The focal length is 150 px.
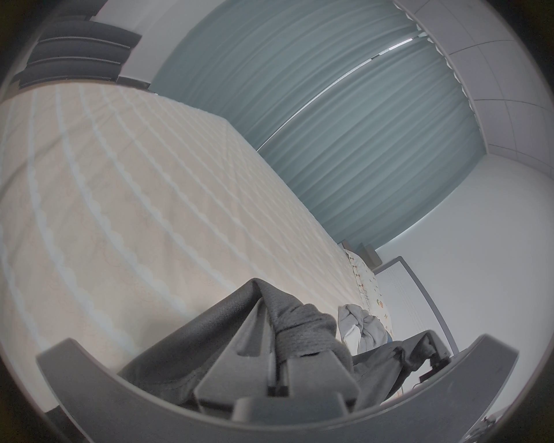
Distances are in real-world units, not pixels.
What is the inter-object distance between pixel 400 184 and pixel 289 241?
4.820 ft

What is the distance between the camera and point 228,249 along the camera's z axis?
280mm

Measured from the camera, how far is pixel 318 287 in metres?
0.474

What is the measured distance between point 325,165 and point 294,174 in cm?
29.6

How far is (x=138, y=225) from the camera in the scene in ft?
0.536

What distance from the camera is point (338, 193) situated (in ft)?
4.512

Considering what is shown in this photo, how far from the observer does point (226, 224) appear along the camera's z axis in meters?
0.320

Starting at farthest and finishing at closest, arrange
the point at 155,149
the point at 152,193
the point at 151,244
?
the point at 155,149 > the point at 152,193 > the point at 151,244

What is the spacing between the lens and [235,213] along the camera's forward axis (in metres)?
0.368

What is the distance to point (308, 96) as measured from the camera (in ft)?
3.369

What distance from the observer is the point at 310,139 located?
1.195 metres

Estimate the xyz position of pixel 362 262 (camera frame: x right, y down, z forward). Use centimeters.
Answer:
(74.2, 35.9, 116.2)

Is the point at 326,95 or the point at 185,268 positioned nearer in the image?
the point at 185,268

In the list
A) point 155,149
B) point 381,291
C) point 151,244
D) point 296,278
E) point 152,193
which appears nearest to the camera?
point 151,244

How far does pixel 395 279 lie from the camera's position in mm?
1109

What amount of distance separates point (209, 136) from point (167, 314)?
0.623m

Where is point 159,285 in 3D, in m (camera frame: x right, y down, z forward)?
(-0.145, 0.080, 0.146)

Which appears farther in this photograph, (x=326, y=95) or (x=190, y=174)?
(x=326, y=95)

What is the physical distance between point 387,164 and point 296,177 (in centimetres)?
89.9

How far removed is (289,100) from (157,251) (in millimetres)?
1427

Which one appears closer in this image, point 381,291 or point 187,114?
point 187,114

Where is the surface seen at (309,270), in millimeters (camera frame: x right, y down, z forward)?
(116, 173, 503)

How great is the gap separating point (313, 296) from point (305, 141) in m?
1.230
